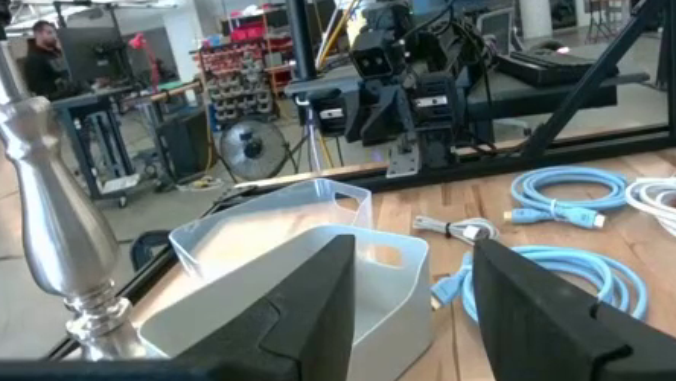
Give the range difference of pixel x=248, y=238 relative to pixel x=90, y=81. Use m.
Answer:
My estimate is -3.49 m.
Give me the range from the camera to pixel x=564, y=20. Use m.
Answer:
Roughly 3.44 m from the viewpoint.
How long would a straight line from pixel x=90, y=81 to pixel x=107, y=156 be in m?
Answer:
Estimated: 0.62 m.
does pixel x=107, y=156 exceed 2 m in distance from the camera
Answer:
Yes.
